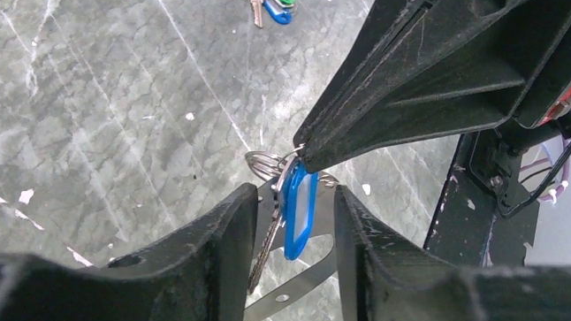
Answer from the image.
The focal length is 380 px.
fingertip-to-blue key tag at (299, 187) distance ... 4mm
